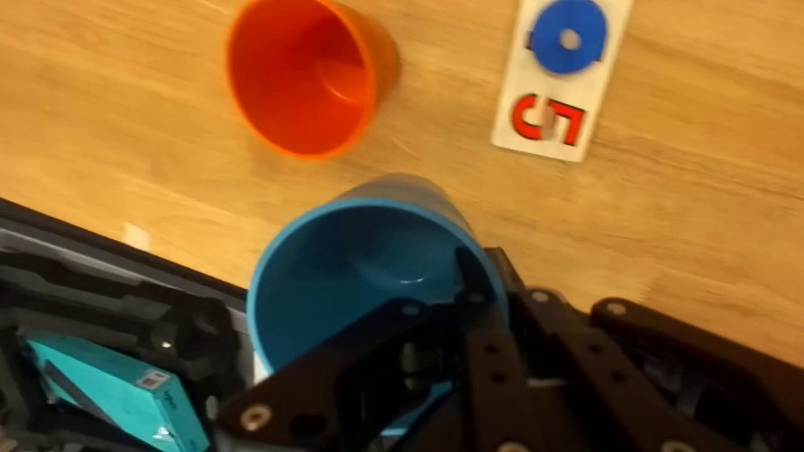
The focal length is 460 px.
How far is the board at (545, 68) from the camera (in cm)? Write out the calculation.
True size ≈ 5.6 cm
Opposite edges: (508, 60), (607, 82)
Apparent size = √((607 − 508)² + (82 − 60)²) = 101 px
Distance = focal length × true size ÷ apparent size = 460 × 5.6 ÷ 101 = 25.5 cm
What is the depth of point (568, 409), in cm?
8.9
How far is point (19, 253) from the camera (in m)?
0.87
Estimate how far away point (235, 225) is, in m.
0.37
